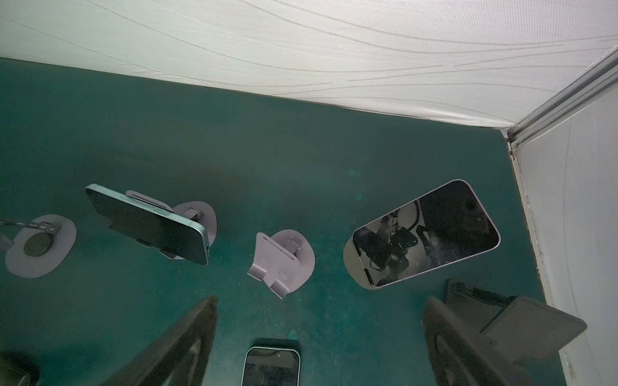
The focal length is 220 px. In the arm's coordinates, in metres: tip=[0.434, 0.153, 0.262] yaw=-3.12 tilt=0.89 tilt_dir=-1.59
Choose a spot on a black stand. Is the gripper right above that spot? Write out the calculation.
Black stand: pixel (531, 326)
Going straight down, the gripper lands at: (309, 296)
Offset right in the image ≈ 0.227 m
Offset up in the image ≈ -0.027 m
Image right, in the arm's axes = (cos(yaw), sin(yaw)) = (cos(-3.12), sin(-3.12)) = (-1.000, -0.022)
Image up, in the arm's axes = (-sin(yaw), cos(yaw)) = (0.022, -1.000)
Move = offset right × image right + offset up × image up = 0.227 × (-1.000, -0.022) + (-0.027) × (0.022, -1.000) = (-0.228, 0.022) m
Target = tip + move = (0.434, 0.153) + (-0.228, 0.022) = (0.206, 0.175) m
Distance to move = √((-0.228)² + 0.022²) = 0.229 m
Lined up (within 0.02 m)? 0.229 ≥ 0.02, so no
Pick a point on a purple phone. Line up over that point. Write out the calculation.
Purple phone: pixel (425, 234)
Going straight down, the gripper lands at: (309, 296)
Offset right in the image ≈ 0.124 m
Offset up in the image ≈ 0.058 m
Image right, in the arm's axes = (cos(yaw), sin(yaw)) = (cos(-3.12), sin(-3.12)) = (-1.000, -0.022)
Image up, in the arm's axes = (-sin(yaw), cos(yaw)) = (0.022, -1.000)
Move = offset right × image right + offset up × image up = 0.124 × (-1.000, -0.022) + 0.058 × (0.022, -1.000) = (-0.123, -0.061) m
Target = tip + move = (0.434, 0.153) + (-0.123, -0.061) = (0.311, 0.092) m
Distance to move = √((-0.123)² + (-0.061)²) = 0.137 m
Lined up already (within 0.02 m)? 0.137 ≥ 0.02, so no
